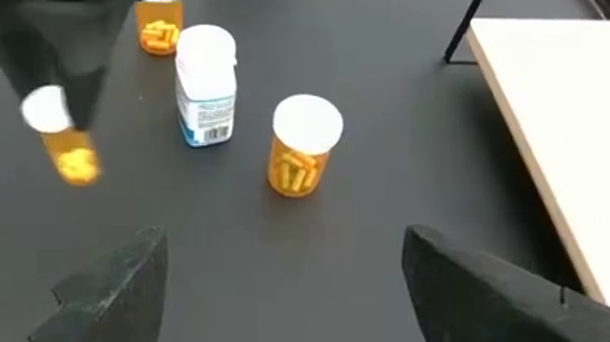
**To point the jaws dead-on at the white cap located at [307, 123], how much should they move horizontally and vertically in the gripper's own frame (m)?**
The gripper should go 0.036 m to the right and 0.038 m down.

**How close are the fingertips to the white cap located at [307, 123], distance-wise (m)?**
The gap is 0.228 m.

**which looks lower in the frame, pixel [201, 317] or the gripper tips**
In the frame, pixel [201, 317] appears lower than the gripper tips.

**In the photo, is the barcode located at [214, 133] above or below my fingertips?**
In the photo, the barcode located at [214, 133] is above the fingertips.

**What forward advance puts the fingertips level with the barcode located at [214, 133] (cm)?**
Around 27.1 cm forward.

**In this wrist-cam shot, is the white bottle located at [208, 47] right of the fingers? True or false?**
false

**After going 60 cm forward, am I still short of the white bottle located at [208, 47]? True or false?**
false

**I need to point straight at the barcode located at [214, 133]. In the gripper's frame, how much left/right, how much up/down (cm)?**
The in-plane displacement from the gripper axis to the barcode located at [214, 133] amounts to 2.8 cm to the left and 6.1 cm down.

